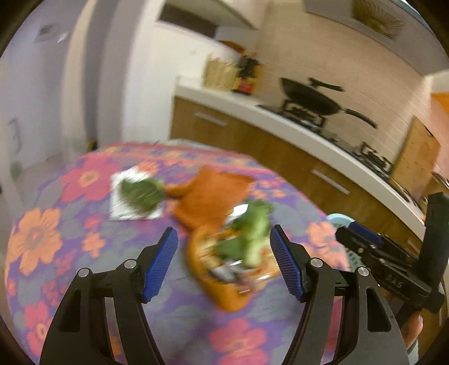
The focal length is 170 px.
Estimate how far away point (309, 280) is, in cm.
6.5
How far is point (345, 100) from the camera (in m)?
0.738
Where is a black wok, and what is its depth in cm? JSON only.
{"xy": [301, 94], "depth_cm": 58.5}
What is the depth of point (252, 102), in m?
0.673
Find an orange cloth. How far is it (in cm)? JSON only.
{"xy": [209, 196], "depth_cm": 21.5}
